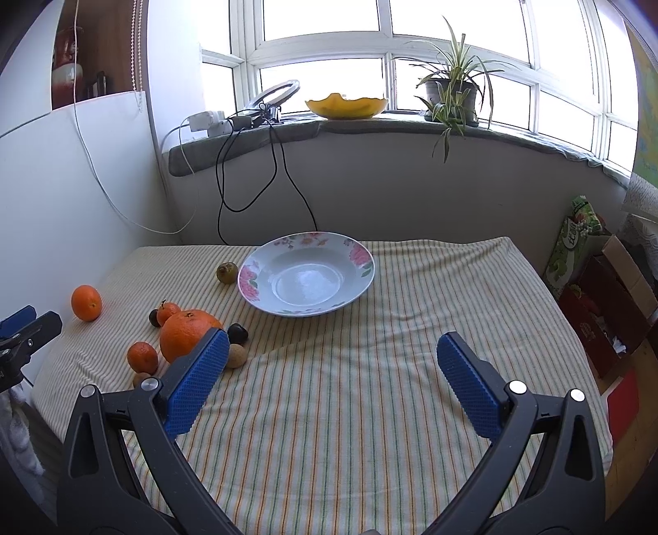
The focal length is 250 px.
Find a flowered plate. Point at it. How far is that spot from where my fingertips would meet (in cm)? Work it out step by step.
Where the fingertips would meet: at (332, 330), depth: about 12.9 cm
Flowered plate: at (307, 273), depth: about 35.6 cm
Ahead = object depth - fingertip depth = 35.6 - 12.9 = 22.7 cm
Right of the fingertips: about -3.4 cm
Down from the fingertips: about -1.7 cm
Total distance = sqrt(ahead^2 + right^2 + down^2) = sqrt(22.7^2 + (-3.4)^2 + (-1.7)^2) = 23.0 cm
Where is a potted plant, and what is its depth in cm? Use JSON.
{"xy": [451, 86], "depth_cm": 36.8}
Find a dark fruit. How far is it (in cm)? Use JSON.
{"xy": [238, 335], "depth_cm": 25.9}
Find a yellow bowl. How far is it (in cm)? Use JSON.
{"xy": [334, 106], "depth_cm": 45.9}
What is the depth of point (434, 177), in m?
0.522
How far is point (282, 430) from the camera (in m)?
0.177
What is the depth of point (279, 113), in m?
0.708
